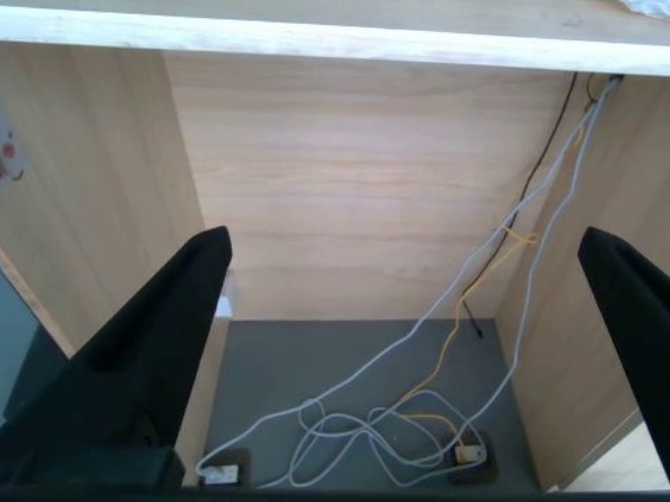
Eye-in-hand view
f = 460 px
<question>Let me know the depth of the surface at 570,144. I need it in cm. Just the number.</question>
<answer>85.2</answer>
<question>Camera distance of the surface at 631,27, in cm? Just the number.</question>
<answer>28.2</answer>
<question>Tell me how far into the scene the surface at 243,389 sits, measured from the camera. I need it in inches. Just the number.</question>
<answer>44.5</answer>
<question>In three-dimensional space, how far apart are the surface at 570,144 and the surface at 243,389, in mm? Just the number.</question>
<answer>886</answer>
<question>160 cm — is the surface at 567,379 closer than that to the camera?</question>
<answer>Yes.</answer>
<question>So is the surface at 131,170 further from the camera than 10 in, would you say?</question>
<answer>Yes.</answer>
